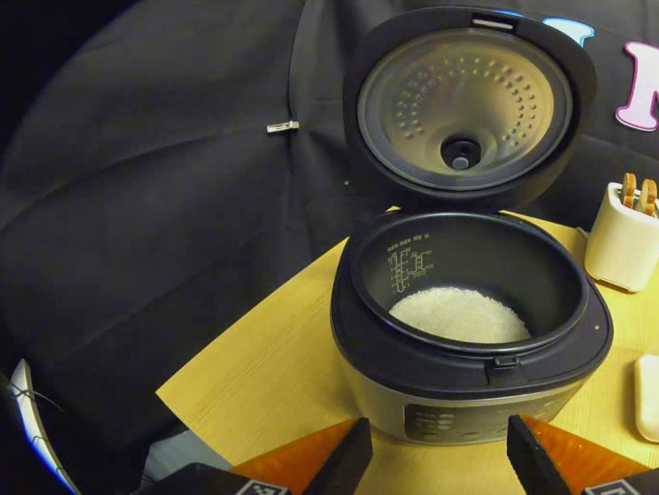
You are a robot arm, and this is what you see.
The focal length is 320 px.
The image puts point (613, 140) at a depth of 17.9in.
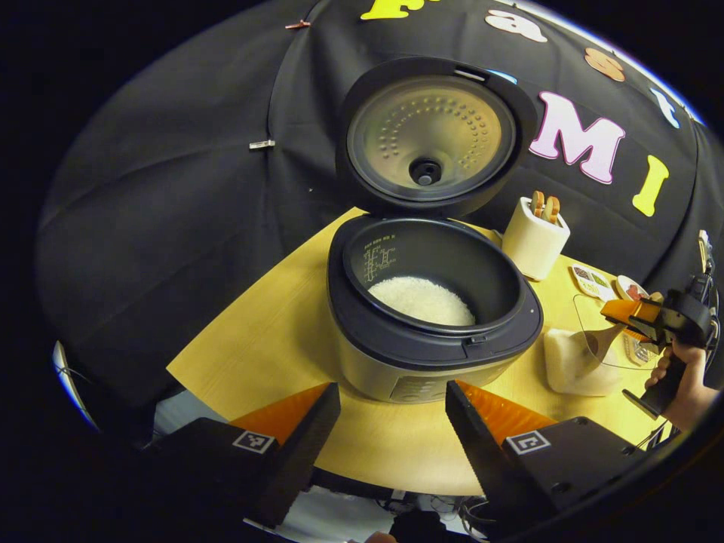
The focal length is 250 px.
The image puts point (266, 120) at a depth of 26.4in.
